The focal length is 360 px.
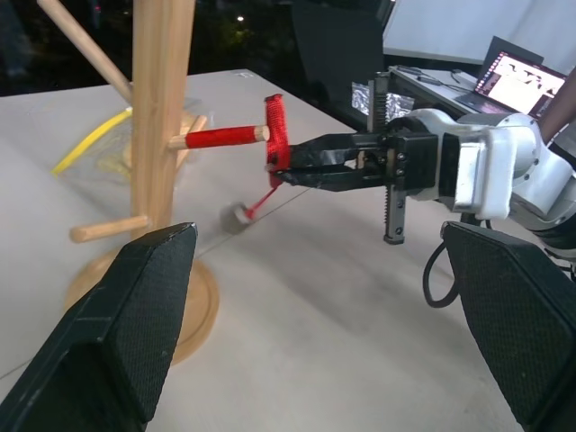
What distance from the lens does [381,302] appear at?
1.257 feet

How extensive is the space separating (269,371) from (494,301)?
0.819 ft

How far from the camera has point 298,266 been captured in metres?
0.394

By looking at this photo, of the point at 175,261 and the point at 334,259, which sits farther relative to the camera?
the point at 334,259

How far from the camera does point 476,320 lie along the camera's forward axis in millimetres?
85

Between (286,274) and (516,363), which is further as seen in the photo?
(286,274)

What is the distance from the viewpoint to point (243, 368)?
0.950 ft

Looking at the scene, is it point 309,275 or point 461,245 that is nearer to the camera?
point 461,245

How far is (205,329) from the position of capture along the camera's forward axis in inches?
11.91

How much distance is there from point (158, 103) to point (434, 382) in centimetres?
32.2

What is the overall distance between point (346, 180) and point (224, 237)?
20.6 cm

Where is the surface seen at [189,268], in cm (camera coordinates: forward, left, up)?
(9.9, 2.8, -1.4)

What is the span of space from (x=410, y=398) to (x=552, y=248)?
0.616ft

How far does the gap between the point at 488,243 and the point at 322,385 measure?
25.4 cm

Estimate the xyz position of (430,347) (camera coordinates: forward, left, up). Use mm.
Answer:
(351, -141, -131)

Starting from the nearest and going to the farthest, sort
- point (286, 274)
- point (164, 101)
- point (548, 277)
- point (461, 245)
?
1. point (548, 277)
2. point (461, 245)
3. point (164, 101)
4. point (286, 274)

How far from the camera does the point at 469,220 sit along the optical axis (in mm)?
244

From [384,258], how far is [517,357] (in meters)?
0.379

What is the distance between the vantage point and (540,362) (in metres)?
0.063

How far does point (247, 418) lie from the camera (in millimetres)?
261

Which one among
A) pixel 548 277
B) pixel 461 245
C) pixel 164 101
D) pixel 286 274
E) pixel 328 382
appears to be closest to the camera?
pixel 548 277

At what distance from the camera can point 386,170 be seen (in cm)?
23.2

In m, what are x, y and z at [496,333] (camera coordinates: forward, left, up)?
(0.077, -0.045, -0.026)
